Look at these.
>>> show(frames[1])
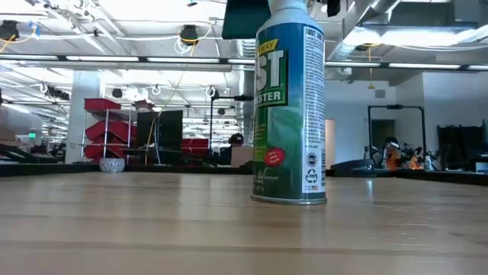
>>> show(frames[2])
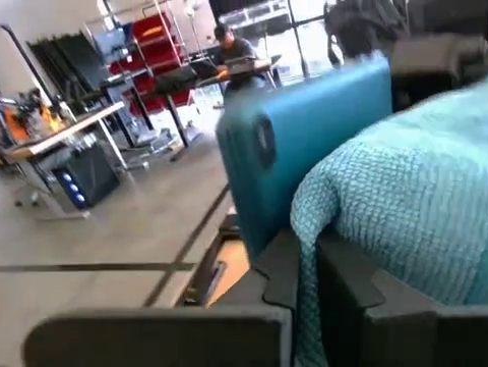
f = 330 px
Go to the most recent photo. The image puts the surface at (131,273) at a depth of 2.63 m.
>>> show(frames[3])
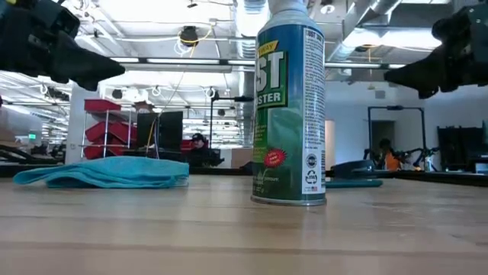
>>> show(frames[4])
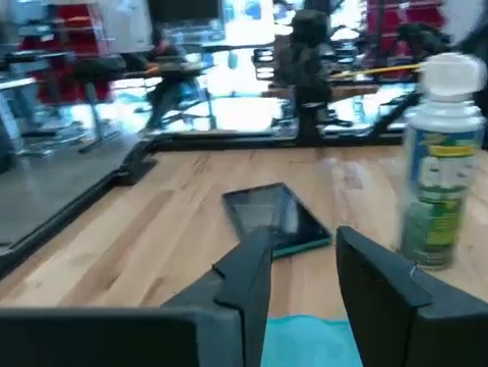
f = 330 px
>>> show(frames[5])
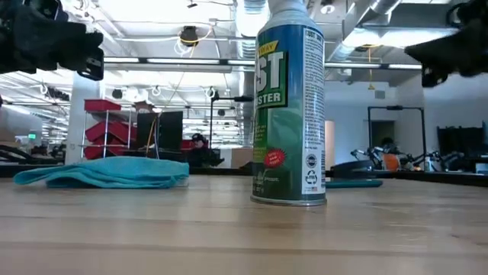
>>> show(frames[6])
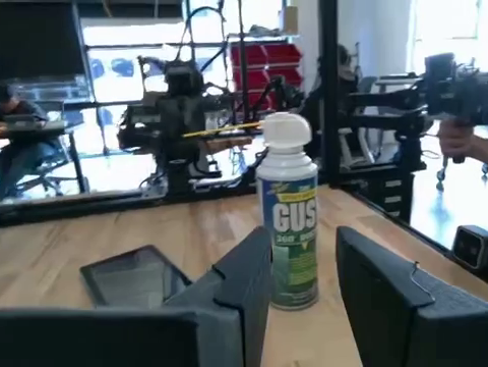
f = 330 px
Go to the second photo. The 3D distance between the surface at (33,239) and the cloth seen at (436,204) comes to 4.51 m.
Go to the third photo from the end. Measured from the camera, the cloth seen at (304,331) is 0.28 m away.
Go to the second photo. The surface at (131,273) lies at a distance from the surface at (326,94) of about 2.77 m.
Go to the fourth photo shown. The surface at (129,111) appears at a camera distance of 4.24 m.
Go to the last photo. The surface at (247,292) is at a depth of 0.06 m.
